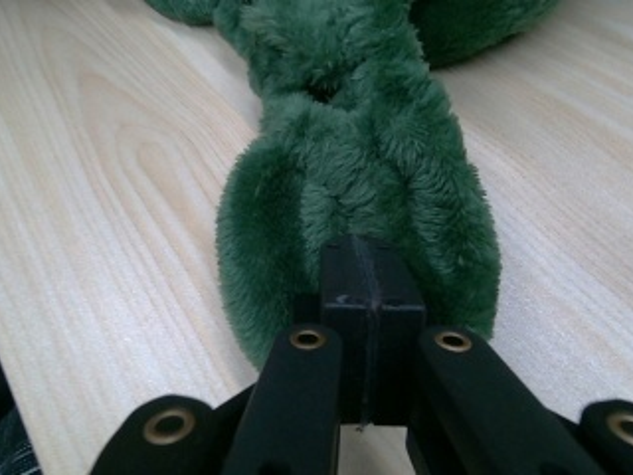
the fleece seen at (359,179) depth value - 10 cm.
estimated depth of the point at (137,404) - 12 cm.
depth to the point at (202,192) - 15 cm.
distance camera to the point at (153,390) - 12 cm.
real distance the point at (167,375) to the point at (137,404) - 1 cm.
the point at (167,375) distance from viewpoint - 12 cm.
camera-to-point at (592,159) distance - 13 cm.
